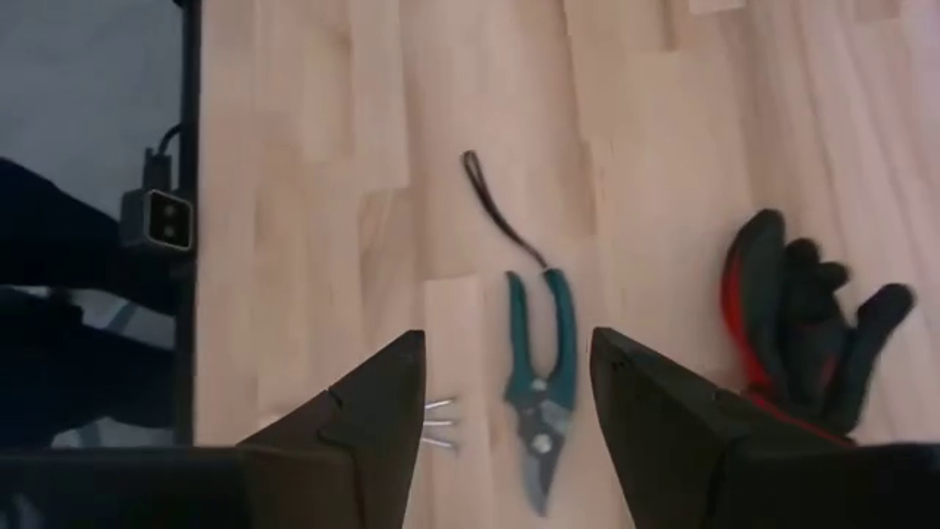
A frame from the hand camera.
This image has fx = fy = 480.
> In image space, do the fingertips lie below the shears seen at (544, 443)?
No.
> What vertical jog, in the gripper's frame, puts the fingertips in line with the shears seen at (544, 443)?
Down 17 cm.
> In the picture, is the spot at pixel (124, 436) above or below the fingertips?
Below.
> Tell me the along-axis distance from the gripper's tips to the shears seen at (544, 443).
Around 16 cm.
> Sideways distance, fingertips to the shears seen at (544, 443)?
Right 4 cm.
